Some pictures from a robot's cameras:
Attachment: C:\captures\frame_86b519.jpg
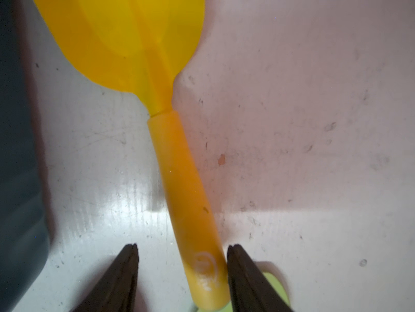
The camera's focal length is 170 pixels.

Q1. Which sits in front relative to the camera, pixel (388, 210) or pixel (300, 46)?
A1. Closer: pixel (300, 46)

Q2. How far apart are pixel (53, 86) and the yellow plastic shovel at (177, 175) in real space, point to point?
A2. 8.1 cm

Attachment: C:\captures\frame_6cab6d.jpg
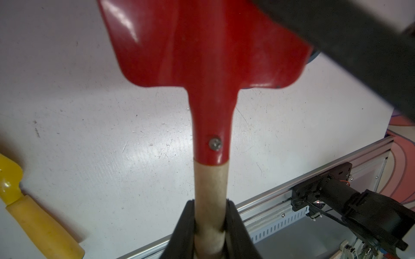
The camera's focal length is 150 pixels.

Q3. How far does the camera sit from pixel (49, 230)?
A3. The depth is 16.6 cm.

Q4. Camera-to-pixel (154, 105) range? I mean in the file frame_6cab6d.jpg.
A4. Close to 18.5 cm.

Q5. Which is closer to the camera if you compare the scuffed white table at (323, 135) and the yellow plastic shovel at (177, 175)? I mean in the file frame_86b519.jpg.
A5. Should be the yellow plastic shovel.

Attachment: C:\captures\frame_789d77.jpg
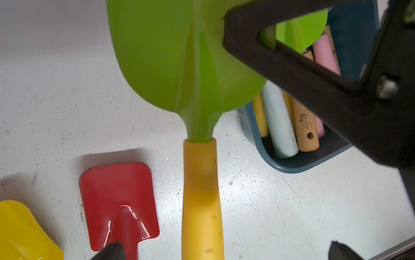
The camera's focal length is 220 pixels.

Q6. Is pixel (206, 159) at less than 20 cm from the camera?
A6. yes

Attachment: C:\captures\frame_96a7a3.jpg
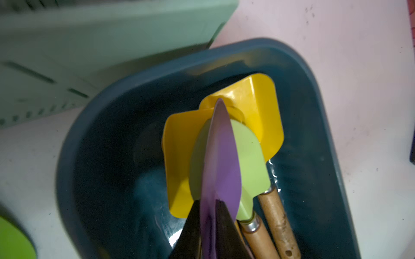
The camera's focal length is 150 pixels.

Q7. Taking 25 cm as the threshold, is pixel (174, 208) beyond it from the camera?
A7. no

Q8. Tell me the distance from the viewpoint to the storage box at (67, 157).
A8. Its depth is about 5.7 cm.

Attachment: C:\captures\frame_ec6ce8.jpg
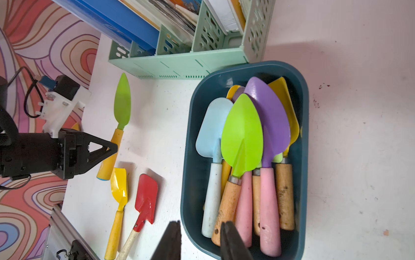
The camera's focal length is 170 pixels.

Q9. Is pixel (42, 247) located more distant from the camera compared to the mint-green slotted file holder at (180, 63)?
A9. yes

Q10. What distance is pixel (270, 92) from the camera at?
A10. 21.9 cm from the camera.

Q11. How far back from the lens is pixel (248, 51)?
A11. It's about 23.6 cm away.

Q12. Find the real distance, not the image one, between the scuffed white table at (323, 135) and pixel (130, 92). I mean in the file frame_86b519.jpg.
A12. My estimate is 11.0 cm.

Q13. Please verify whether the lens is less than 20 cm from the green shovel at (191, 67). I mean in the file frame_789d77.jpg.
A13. yes

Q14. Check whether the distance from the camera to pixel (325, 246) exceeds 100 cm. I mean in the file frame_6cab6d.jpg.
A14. no

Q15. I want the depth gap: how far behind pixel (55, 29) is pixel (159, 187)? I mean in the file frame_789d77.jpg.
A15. Estimated 4.6 cm.

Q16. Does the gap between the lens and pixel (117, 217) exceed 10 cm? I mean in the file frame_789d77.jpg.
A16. yes

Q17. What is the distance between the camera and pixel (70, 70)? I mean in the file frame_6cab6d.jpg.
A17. Somewhere near 14.7 cm.

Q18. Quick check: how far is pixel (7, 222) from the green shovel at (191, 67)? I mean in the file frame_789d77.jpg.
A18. Straight line: 21.4 cm.

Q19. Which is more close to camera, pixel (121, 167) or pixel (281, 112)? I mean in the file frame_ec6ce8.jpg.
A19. That would be pixel (281, 112).

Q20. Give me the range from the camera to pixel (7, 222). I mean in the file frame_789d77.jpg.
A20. 20.1 cm.

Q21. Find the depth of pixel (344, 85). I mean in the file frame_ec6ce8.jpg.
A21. Approximately 23.4 cm.

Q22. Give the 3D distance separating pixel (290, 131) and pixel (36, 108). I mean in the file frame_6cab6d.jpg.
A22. Just about 36.5 cm.

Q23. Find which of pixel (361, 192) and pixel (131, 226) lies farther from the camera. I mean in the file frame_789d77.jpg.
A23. Pixel (361, 192) is the more distant one.

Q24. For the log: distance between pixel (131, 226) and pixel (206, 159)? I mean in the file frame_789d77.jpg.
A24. 17.6 cm

